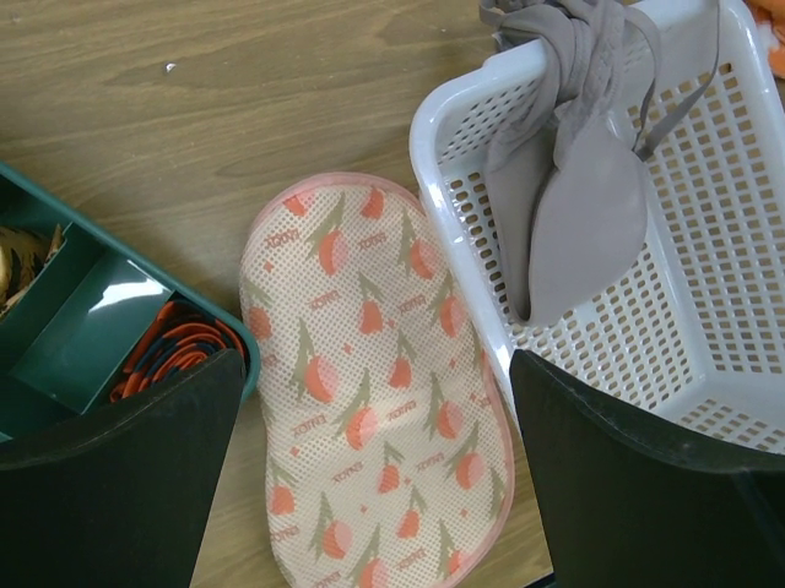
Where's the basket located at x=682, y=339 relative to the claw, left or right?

Right.

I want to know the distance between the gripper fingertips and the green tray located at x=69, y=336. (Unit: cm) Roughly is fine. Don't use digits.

Twenty-six centimetres.

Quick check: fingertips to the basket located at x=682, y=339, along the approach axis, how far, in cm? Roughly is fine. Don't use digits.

Seventeen centimetres.

